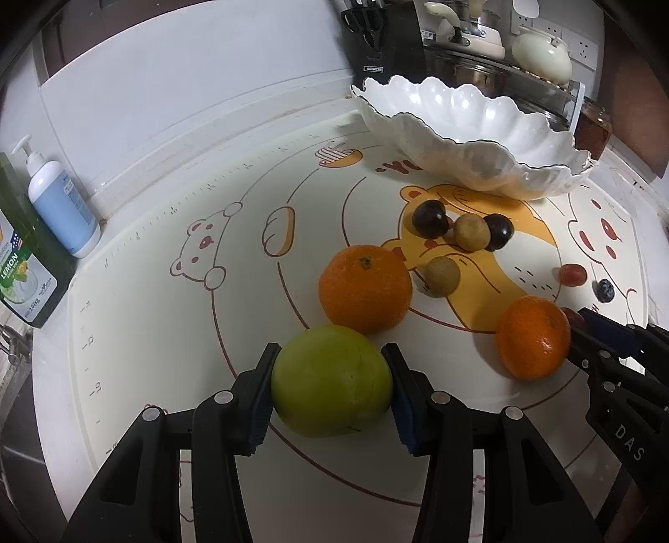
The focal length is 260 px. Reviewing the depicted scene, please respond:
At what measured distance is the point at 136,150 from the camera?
0.801 feet

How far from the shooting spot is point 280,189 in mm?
225

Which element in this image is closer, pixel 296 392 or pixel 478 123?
pixel 296 392

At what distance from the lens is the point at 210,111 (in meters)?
0.29

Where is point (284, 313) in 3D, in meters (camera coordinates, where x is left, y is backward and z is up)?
(0.028, -0.149, -0.018)

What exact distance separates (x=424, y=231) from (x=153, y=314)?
0.20 meters

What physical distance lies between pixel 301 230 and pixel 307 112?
30.8 cm

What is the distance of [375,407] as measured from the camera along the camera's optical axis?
79mm

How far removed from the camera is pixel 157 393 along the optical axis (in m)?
0.12

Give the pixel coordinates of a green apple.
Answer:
[332,380]

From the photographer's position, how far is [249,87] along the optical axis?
0.31 metres

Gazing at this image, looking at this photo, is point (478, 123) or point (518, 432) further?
point (478, 123)

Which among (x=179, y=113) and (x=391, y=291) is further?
(x=179, y=113)

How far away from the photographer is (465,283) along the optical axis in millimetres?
150

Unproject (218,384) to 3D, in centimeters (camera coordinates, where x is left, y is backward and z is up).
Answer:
(6.3, -12.6, -5.6)

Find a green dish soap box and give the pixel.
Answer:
[25,267]

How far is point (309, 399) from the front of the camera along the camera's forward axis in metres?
0.08

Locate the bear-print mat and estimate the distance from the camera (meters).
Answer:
(167, 334), 0.146 meters

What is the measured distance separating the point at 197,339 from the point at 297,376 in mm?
95

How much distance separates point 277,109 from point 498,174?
14.44 inches

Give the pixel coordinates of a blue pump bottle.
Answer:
[62,205]
